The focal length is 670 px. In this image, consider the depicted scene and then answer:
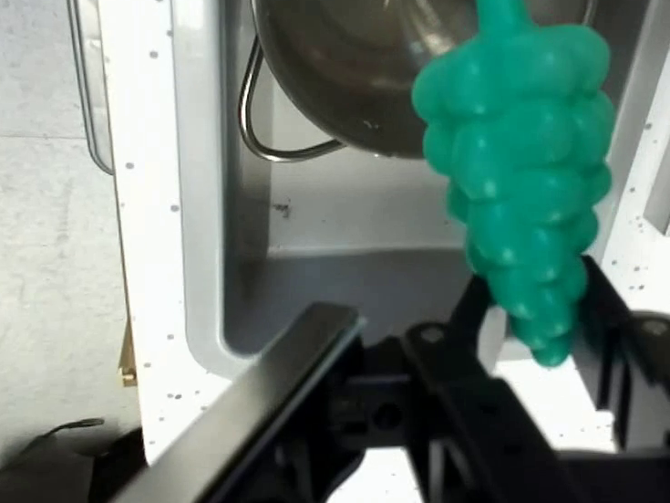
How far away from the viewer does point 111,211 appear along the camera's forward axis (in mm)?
890

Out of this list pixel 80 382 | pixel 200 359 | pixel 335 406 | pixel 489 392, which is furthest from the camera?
pixel 80 382

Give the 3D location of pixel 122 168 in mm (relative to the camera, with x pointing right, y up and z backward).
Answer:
(-74, 30, -247)

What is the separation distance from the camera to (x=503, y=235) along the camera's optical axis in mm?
131

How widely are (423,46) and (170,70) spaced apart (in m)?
0.100

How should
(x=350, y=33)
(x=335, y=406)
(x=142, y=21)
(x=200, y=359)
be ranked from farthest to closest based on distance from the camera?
(x=200, y=359) → (x=350, y=33) → (x=142, y=21) → (x=335, y=406)

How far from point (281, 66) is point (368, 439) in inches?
6.22

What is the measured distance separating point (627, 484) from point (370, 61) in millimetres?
211

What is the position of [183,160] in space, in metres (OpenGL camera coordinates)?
(-0.053, 0.033, -0.248)

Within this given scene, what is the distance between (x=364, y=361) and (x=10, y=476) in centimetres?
104.5

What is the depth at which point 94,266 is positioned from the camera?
93.0cm

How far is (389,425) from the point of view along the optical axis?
0.403ft

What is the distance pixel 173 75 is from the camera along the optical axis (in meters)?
0.231

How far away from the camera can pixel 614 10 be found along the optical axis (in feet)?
0.838

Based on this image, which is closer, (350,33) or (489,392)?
(489,392)

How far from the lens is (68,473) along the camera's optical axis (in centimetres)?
102.9

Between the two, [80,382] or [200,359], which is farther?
[80,382]

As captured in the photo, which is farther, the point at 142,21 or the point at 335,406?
the point at 142,21

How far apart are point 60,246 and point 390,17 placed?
2.459ft

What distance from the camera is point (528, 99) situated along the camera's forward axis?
0.121 m

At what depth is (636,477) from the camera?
0.282 ft

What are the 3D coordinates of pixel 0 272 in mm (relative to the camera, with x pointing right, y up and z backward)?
(-420, -25, -915)

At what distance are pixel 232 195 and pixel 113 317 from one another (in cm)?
75.0
